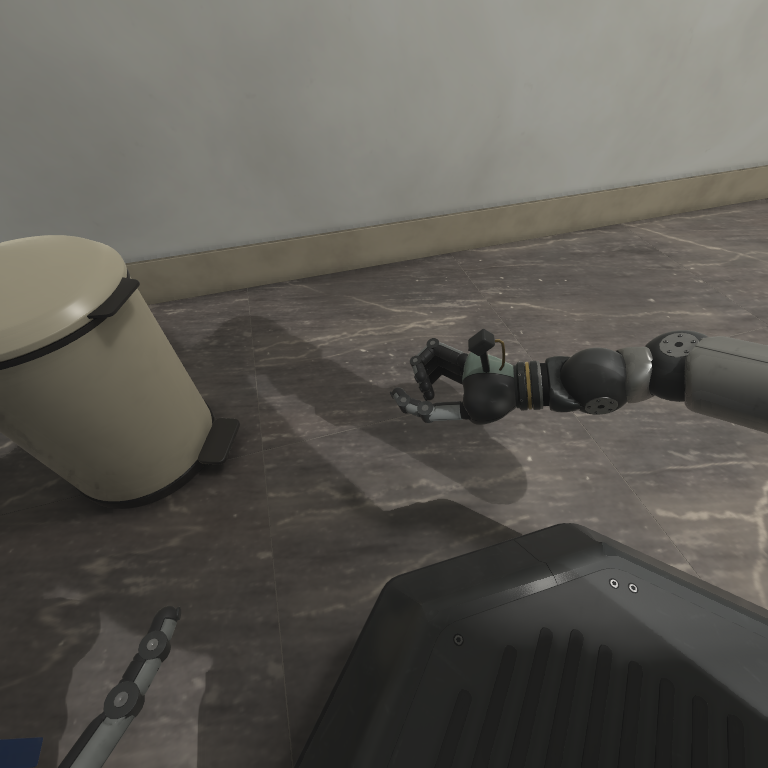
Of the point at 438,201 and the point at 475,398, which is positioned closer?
the point at 475,398

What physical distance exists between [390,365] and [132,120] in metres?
0.708

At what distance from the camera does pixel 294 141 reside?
0.857 metres

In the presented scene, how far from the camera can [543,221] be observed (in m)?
1.189

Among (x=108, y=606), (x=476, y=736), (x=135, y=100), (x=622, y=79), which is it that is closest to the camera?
(x=476, y=736)

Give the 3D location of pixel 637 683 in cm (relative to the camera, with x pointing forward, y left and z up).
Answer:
(29.1, -19.3, -22.8)

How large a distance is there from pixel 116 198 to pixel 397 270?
0.691m

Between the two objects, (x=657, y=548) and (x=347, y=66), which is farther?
(x=347, y=66)

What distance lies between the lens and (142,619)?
54.7 cm

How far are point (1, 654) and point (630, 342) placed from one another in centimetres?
126.1

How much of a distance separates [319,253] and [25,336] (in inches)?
29.58

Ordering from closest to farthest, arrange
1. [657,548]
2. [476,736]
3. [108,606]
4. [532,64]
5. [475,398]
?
[476,736]
[475,398]
[108,606]
[657,548]
[532,64]

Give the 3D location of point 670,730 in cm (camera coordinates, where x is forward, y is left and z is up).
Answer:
(27.4, -20.5, -24.8)

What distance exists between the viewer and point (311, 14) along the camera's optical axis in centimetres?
71.6

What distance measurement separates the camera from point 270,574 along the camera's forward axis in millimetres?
584

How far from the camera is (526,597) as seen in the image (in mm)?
331

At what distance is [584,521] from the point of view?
630mm

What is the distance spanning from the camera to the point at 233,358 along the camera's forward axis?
0.890 meters

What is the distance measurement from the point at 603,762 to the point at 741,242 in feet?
4.968

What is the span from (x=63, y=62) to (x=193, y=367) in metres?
0.578

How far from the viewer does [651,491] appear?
2.173ft

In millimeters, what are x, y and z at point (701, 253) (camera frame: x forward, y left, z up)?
(1157, -960, 395)

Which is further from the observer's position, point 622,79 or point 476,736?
point 622,79
